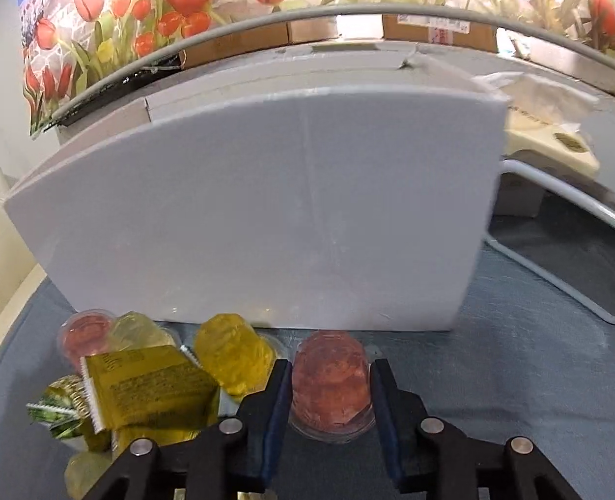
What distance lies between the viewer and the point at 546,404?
0.10 meters

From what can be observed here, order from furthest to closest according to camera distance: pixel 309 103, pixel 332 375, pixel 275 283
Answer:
pixel 275 283 → pixel 332 375 → pixel 309 103

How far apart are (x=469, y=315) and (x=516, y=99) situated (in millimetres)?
178

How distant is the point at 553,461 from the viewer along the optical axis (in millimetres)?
76

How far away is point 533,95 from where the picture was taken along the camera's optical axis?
16.3cm

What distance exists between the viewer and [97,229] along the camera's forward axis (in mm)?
127

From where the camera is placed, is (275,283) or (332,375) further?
(275,283)

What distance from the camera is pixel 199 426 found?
10.2 cm

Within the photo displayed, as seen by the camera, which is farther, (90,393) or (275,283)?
(275,283)

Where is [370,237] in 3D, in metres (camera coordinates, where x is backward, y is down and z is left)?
(-0.112, -0.005, -0.023)

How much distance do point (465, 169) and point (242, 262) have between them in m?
0.10

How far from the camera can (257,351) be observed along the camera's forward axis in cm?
13.0

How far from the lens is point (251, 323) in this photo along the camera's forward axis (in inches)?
6.42

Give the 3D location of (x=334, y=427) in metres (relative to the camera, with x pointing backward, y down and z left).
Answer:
(-0.105, 0.070, -0.010)

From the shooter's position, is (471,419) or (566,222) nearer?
(471,419)

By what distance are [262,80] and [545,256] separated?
28.2cm

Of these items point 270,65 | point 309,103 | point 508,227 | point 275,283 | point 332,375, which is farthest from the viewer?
point 270,65

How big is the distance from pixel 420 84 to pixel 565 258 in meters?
0.17

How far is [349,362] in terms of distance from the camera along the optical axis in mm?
109

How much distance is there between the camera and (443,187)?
0.304 feet

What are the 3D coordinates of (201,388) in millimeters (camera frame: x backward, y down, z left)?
(-108, 55, 44)

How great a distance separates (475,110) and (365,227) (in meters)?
0.06

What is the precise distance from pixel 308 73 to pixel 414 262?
0.717 ft
